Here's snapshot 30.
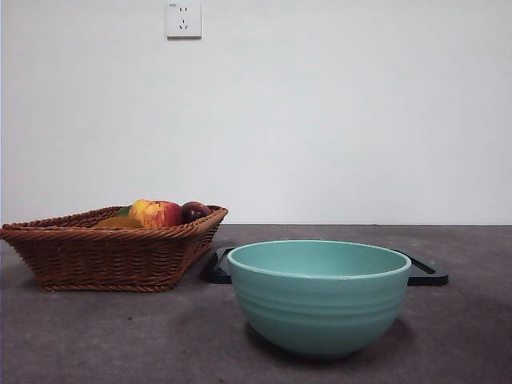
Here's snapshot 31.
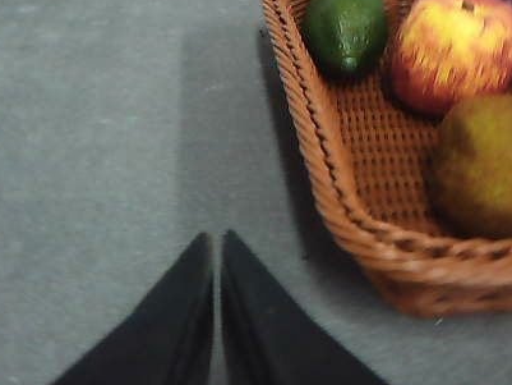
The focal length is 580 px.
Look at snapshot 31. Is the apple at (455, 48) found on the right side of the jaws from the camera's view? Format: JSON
{"estimate": true}

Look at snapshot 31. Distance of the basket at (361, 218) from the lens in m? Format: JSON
{"estimate_m": 0.207}

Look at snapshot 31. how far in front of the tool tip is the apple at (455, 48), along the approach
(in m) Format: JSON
{"estimate_m": 0.200}

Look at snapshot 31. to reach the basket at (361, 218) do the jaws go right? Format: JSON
{"estimate": true}

